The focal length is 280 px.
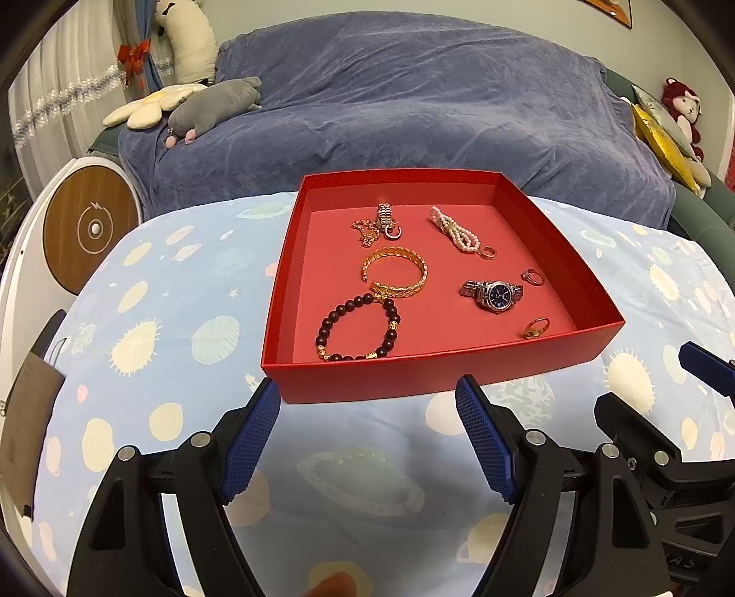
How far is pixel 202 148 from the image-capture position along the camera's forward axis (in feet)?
2.345

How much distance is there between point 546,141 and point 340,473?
0.976 m

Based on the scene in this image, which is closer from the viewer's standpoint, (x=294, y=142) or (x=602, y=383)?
(x=602, y=383)

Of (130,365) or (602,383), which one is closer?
(602,383)

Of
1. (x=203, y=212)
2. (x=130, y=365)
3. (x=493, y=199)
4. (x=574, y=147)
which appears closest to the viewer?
(x=130, y=365)

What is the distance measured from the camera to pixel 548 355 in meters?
0.154

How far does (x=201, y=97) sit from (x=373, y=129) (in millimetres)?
694

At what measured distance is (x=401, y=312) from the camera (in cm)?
21.8

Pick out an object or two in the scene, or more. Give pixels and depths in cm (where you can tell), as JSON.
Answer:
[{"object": "red doll", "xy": [685, 108]}, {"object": "planet-print quilt", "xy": [161, 331], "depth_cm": 21.3}, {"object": "sofa", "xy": [414, 106], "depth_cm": 75.3}, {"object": "flower-shaped cushion", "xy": [147, 104]}]

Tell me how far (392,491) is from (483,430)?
0.085 meters

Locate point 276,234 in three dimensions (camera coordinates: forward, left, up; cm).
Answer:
(29.7, 10.2, 8.2)

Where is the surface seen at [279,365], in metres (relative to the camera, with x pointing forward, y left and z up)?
(0.134, 0.044, -0.028)

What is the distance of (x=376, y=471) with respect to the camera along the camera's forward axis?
142mm

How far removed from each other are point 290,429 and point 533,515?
149mm

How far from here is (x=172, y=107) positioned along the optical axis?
2.229ft

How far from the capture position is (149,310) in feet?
0.761

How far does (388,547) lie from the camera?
112mm

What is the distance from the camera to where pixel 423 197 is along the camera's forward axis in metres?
0.318
